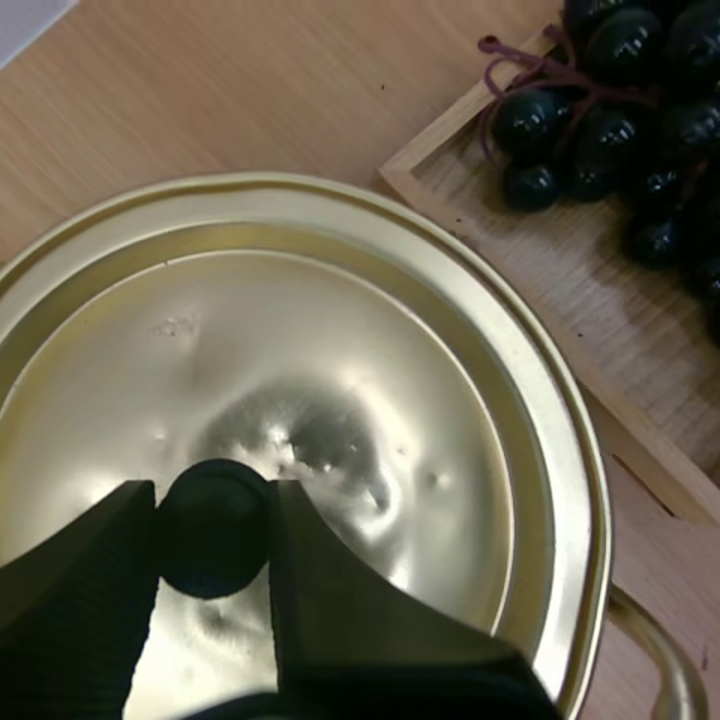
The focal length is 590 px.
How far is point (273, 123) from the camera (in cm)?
23.2
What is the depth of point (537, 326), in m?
0.142
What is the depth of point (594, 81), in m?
0.179
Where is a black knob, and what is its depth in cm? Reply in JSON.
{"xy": [215, 528], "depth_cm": 12.2}
